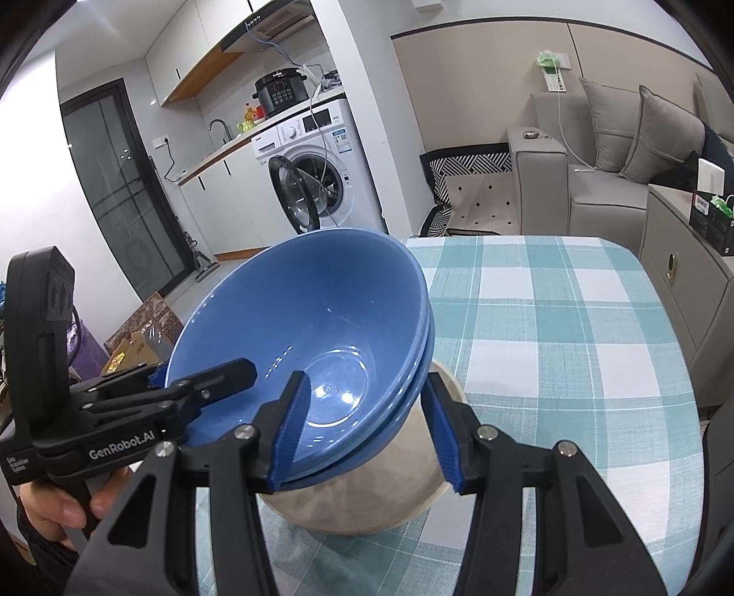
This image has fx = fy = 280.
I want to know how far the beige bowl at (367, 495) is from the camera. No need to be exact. 18 centimetres
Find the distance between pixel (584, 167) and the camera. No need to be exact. 91 centimetres
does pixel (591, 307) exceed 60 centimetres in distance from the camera no
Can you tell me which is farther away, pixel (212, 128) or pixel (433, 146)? pixel (212, 128)
